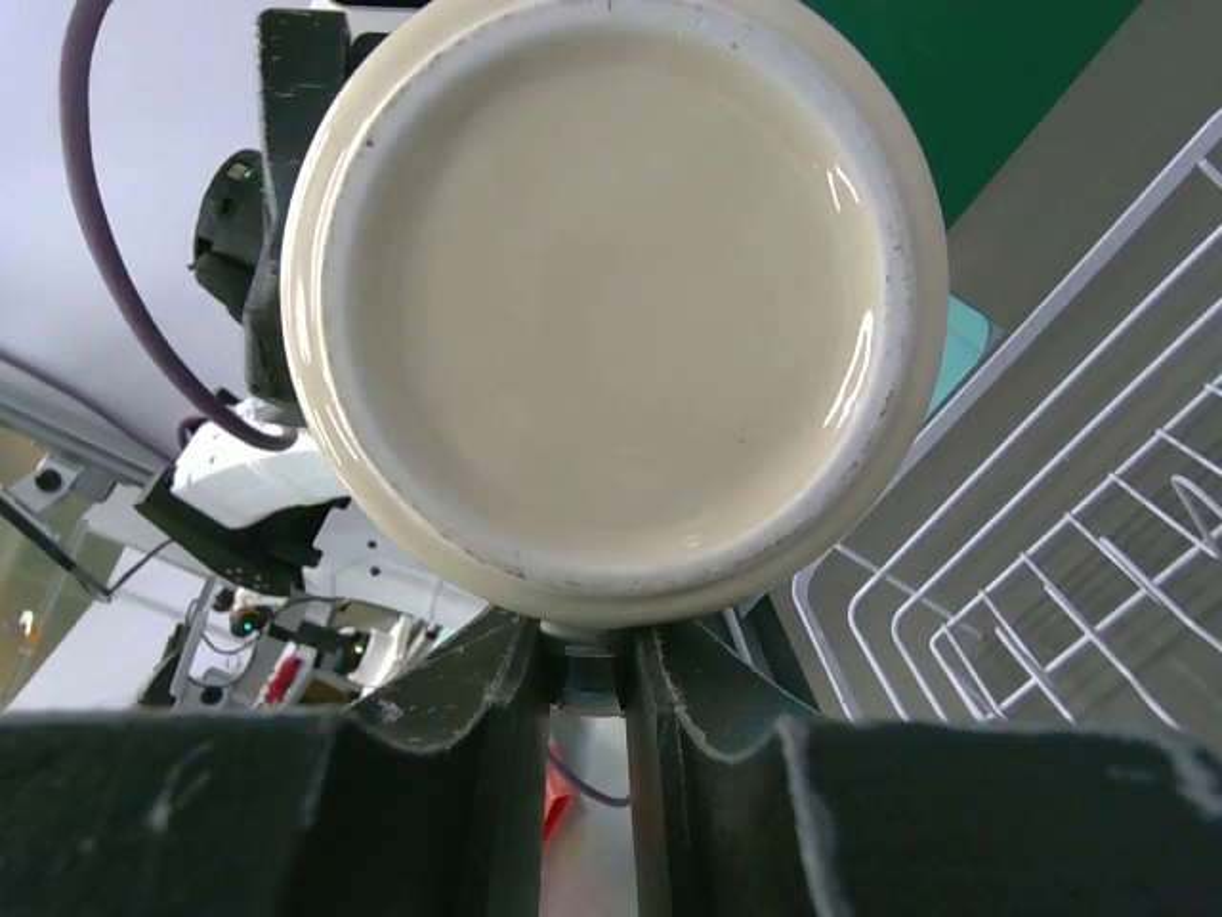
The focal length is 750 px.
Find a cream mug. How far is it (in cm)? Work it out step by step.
Pixel: (613, 291)
Edge pixels: (285, 313), (944, 313)
Apparent size = 944 - 285 = 659 px
Physical size: about 8.0 cm
Distance from the camera = focal length * physical size / apparent size = 750 * 8.0 / 659 = 9.1 cm
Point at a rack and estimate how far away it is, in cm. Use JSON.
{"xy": [1072, 606], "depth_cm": 39.0}
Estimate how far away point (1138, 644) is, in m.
0.35
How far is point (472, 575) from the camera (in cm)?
9.3
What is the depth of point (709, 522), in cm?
9.3
